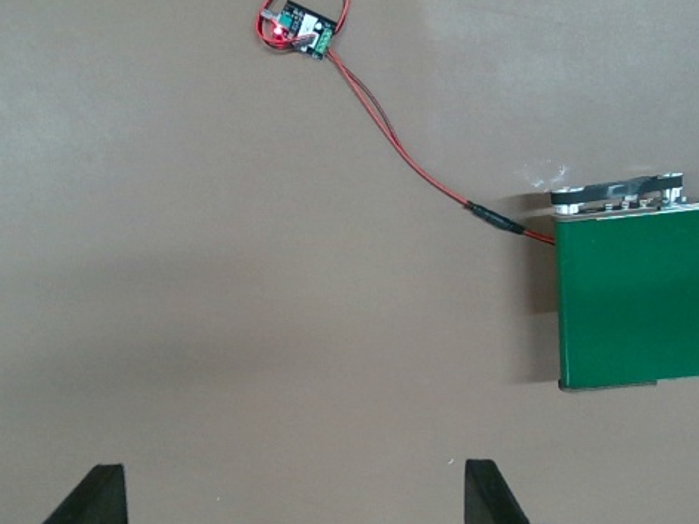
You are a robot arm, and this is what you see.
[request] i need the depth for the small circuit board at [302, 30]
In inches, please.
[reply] 19.7 inches
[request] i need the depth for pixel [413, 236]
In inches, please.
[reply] 21.6 inches
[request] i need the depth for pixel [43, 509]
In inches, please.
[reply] 23.9 inches
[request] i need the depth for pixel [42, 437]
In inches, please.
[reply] 23.2 inches
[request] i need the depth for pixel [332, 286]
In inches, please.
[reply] 22.0 inches
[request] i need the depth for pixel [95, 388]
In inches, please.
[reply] 22.8 inches
